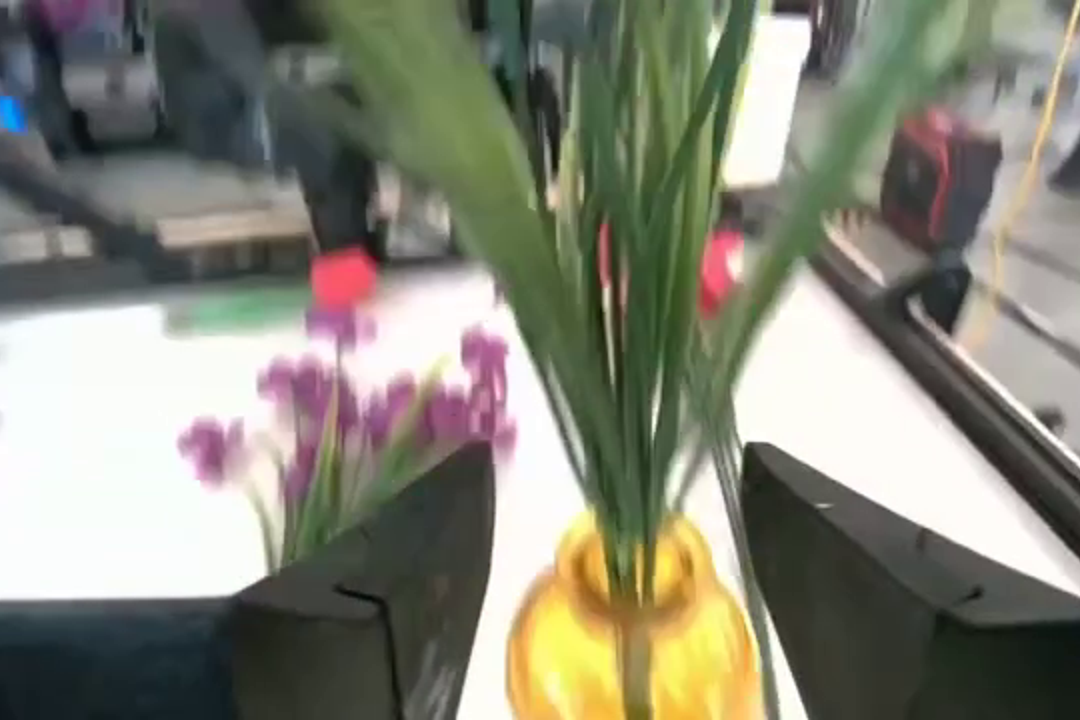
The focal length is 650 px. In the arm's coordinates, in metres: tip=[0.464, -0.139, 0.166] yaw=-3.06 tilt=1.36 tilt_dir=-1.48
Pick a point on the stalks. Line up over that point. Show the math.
Stalks: at (617, 401)
Where the gripper would land: (616, 659)
Offset right in the picture ≈ 0.000 m
Offset up in the picture ≈ 0.009 m
Picture right, in the arm's axes = (cos(yaw), sin(yaw)) = (cos(-3.06), sin(-3.06)) = (-0.997, -0.082)
Picture up, in the arm's axes = (-sin(yaw), cos(yaw)) = (0.082, -0.997)
Move = offset right × picture right + offset up × picture up = 0.000 × (-0.997, -0.082) + 0.009 × (0.082, -0.997) = (0.001, -0.009) m
New position = tip + move = (0.464, -0.139) + (0.001, -0.009) = (0.465, -0.148) m
Length of the move = √(0.001² + (-0.009)²) = 0.009 m
Lined up before moving (within 0.02 m)? 0.009 < 0.02, so yes
